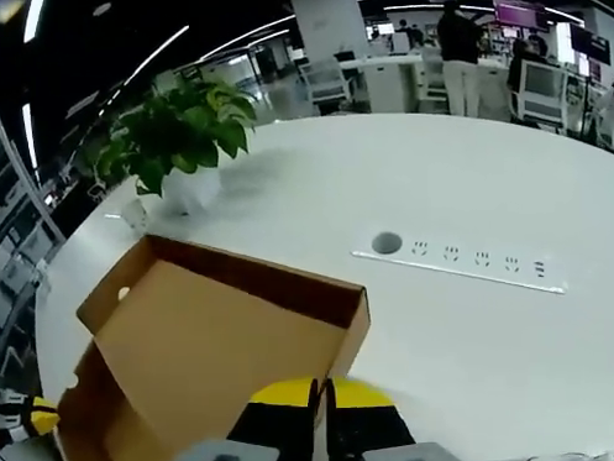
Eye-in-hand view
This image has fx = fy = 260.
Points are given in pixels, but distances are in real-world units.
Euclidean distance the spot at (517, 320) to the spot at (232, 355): 28.0 cm
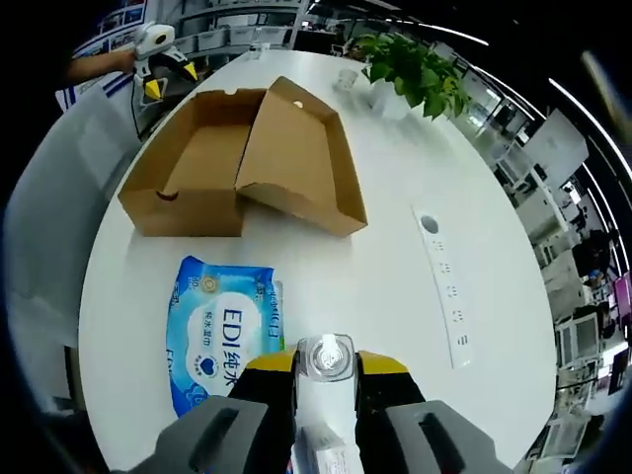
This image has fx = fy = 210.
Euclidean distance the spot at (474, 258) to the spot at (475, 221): 12.2 cm
